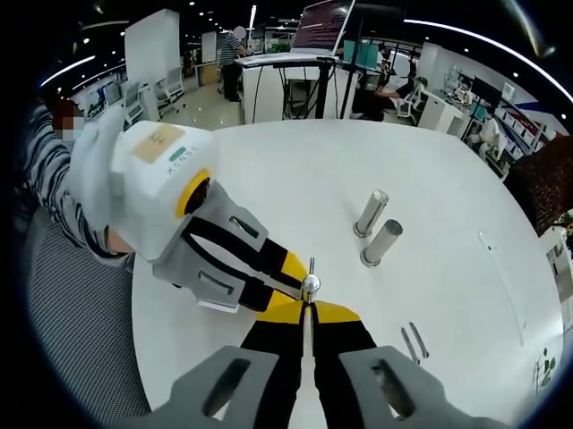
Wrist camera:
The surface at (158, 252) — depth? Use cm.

7.7 cm

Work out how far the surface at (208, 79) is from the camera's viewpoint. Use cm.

335.9 cm

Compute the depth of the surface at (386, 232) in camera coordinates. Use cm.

16.4 cm

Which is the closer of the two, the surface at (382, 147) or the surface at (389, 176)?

The surface at (389, 176)

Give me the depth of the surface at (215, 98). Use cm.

289.7 cm

